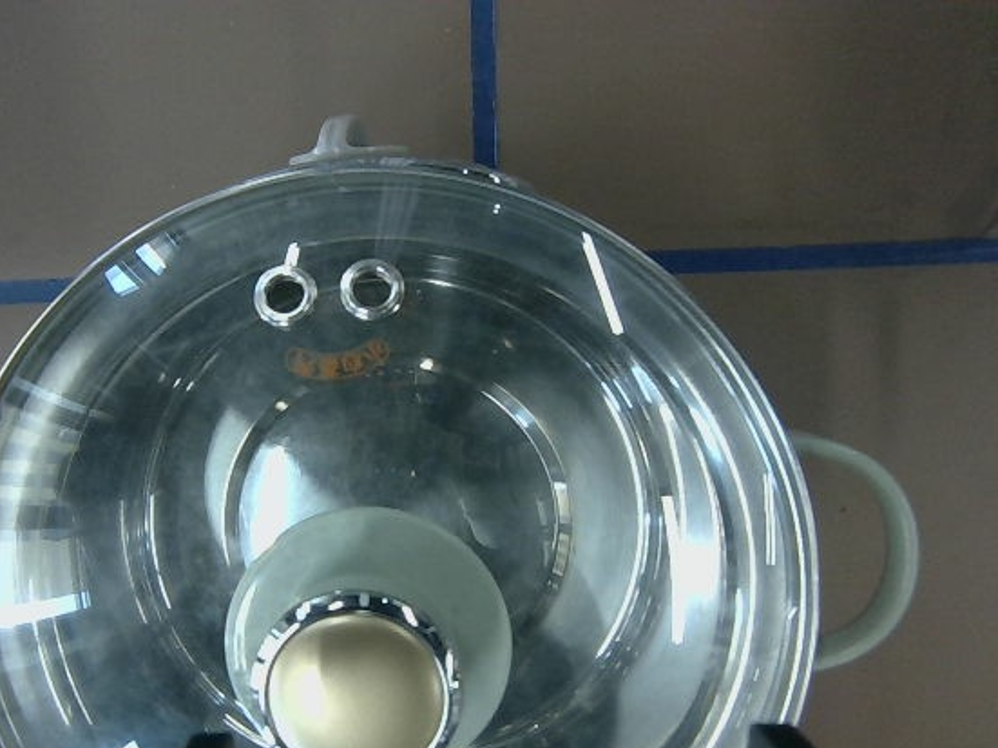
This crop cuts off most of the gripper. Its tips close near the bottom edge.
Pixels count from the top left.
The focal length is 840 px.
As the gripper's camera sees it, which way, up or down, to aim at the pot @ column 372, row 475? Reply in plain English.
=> In this camera frame, the fingers aim at the pot once they move up.
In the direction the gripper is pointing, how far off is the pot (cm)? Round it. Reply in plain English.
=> Depth-wise, along the approach, the pot lies in front of the fingers by 14 cm.
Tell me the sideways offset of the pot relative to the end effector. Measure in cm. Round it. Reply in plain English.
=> The side-to-side move that centers the gripper on the pot is 3 cm left.
